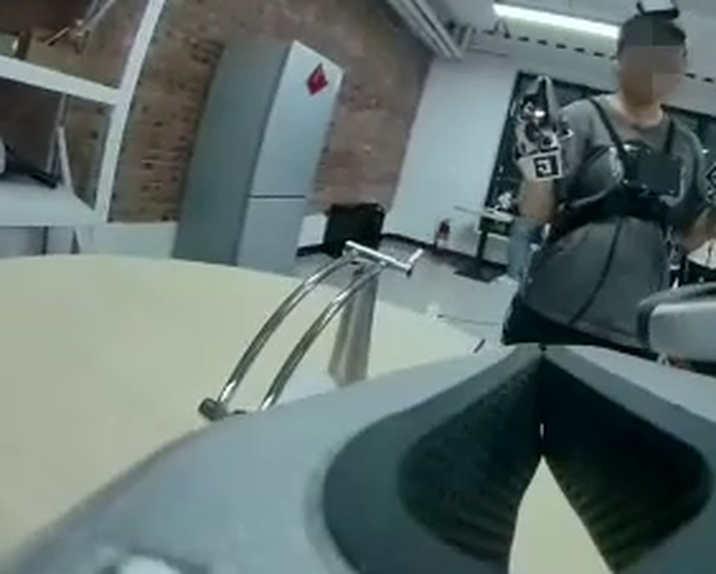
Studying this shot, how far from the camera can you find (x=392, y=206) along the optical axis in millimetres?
4602

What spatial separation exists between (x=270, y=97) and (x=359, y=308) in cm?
189.7

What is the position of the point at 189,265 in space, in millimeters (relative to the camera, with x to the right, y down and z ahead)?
(-358, -32, 872)

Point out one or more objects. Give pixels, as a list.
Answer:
- lamp (318, 328)

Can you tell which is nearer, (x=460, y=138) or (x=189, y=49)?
(x=189, y=49)

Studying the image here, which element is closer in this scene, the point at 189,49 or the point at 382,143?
the point at 189,49

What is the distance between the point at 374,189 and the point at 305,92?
2.223m

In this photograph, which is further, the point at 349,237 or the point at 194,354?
the point at 349,237

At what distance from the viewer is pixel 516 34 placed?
3316mm

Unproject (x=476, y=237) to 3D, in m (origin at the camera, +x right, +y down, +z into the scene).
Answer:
(1.312, -0.533, 4.274)

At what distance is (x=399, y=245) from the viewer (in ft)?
15.027

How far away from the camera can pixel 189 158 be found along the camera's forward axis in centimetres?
229.9

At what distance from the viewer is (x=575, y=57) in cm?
317.7

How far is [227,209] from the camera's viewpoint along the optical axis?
213.8cm

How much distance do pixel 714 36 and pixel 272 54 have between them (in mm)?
3463

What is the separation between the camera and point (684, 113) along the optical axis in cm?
280.2

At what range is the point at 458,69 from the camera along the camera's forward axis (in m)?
3.871

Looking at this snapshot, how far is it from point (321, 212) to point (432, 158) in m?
1.553
